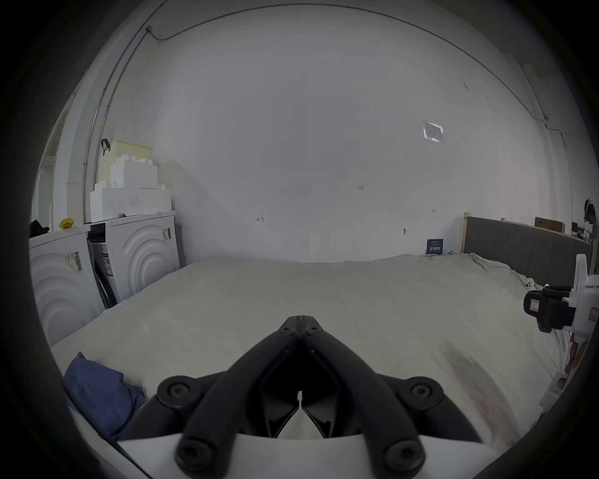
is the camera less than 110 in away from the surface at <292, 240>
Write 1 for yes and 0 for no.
1
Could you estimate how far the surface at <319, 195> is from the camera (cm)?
~106.6 cm
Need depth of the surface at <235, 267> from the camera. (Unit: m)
~0.936 m
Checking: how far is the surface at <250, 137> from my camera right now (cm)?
~99.9 cm
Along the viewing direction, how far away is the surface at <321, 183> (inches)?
~41.4 in
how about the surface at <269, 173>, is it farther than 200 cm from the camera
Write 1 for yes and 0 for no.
0
